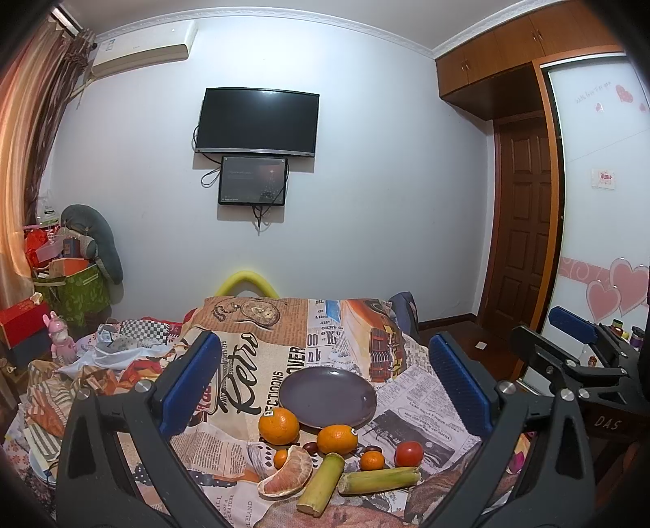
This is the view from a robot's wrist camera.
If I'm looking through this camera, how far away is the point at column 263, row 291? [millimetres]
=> I'd say 1547 mm.
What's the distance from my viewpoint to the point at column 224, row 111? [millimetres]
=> Around 1210 mm.
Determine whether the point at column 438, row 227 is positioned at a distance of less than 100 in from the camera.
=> Yes
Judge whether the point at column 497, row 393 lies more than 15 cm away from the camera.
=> No
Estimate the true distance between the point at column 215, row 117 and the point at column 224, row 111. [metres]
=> Best guess: 0.068 m.
